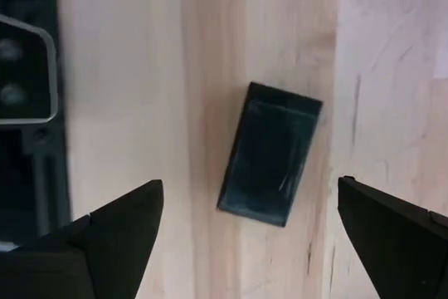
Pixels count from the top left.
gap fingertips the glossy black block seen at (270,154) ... 2.1 centimetres.
